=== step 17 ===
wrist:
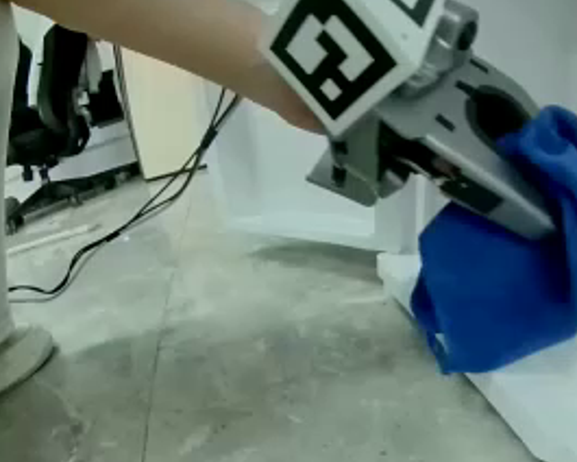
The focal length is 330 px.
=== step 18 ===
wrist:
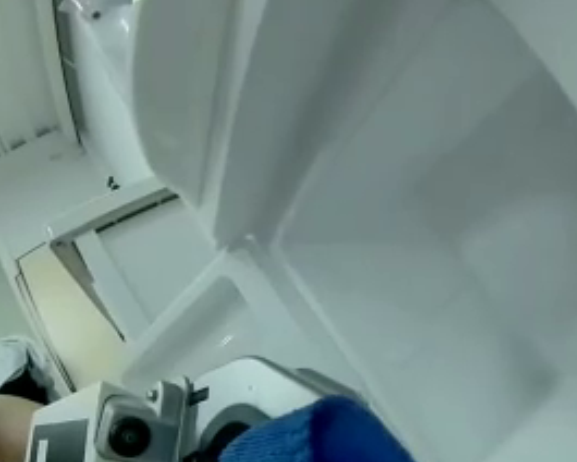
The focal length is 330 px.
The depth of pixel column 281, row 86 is 16 cm.
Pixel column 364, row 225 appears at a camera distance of 31 cm.
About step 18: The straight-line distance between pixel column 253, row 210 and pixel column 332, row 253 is 8 cm.
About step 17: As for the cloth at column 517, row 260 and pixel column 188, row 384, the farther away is pixel column 188, row 384.
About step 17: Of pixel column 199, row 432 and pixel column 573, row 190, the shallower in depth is pixel column 573, row 190.
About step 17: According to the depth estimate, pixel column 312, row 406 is 23 cm from the camera.
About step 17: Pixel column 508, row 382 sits 16 cm from the camera.
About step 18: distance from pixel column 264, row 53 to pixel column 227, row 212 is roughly 13 cm
